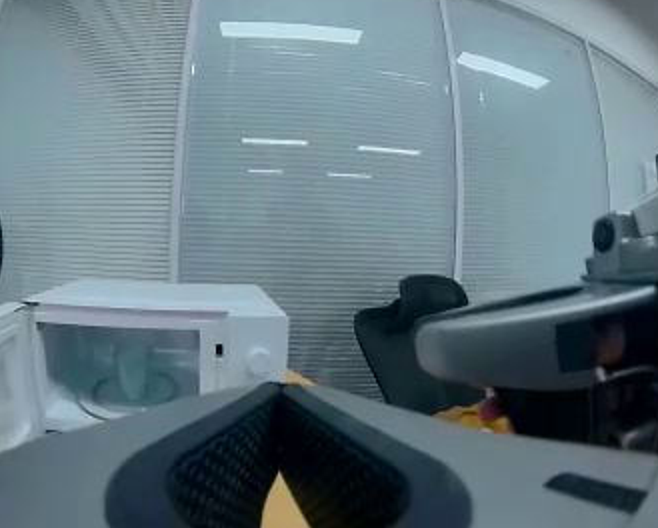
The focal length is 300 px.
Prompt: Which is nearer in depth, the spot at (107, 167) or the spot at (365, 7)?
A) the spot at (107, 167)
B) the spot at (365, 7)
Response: A

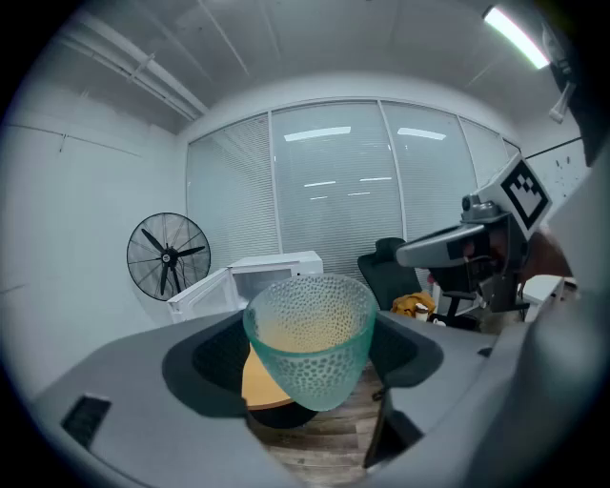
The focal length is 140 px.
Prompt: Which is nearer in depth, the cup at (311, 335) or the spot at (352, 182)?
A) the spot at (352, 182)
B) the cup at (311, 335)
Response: B

